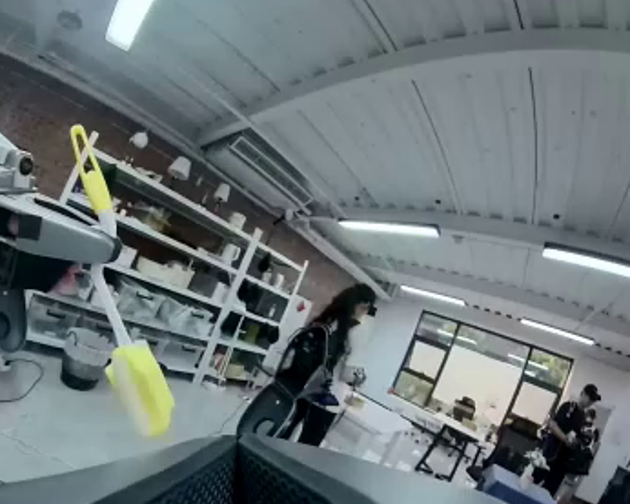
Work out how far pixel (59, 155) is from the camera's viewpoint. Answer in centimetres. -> Roughly 201.9 centimetres.
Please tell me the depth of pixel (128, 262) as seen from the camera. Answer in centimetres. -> Maybe 213.3 centimetres.
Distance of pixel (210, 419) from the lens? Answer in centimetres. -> Depth: 218.7 centimetres.
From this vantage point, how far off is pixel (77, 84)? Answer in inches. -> Its depth is about 80.8 inches.
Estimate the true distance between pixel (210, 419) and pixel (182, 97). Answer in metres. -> It comes to 3.371 metres.
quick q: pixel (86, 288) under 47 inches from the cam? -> No.
